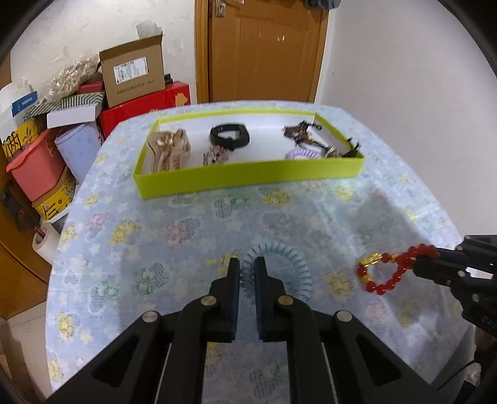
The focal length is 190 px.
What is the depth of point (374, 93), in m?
0.845
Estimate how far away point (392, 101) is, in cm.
76.7
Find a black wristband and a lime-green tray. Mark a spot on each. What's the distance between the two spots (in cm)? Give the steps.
Black wristband: pixel (242, 139), depth ~ 24.5 cm
Lime-green tray: pixel (233, 174), depth ~ 19.0 cm
Gap across the image ~ 6.1 cm
Depth gap = 24.5 - 19.0 = 5.5 cm
Total distance = sqrt(gap across the image**2 + depth gap**2) = sqrt(6.1**2 + 5.5**2) = 8.2 cm
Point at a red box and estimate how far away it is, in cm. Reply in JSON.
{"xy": [175, 94], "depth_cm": 63.9}
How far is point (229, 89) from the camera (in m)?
0.866
